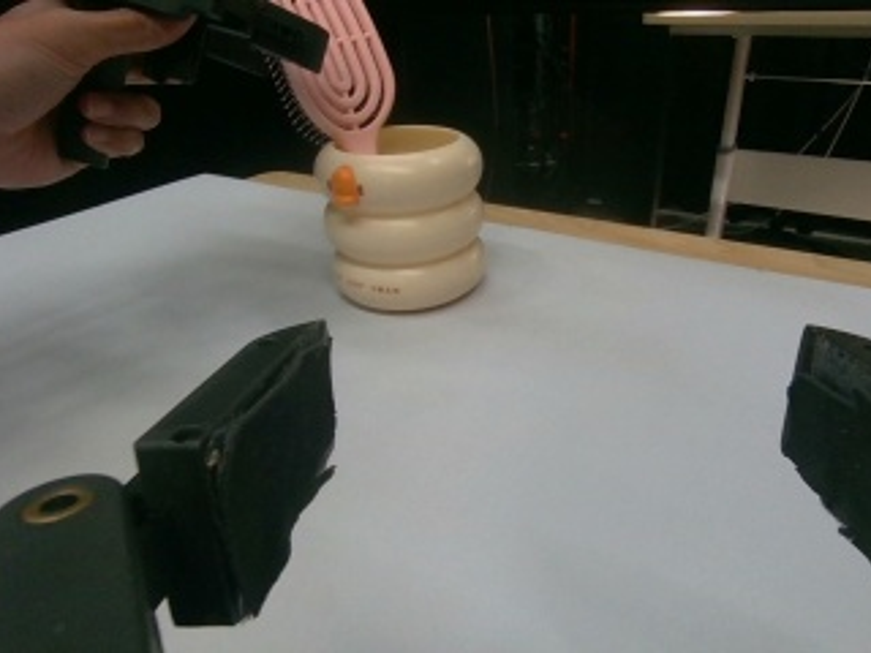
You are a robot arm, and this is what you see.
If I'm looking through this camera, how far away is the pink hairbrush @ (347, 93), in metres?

0.337 metres

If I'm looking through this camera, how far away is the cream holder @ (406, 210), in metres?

0.339 metres

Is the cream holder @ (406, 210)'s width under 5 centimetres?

no

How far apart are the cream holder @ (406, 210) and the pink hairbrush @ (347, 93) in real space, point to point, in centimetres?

7.5 centimetres

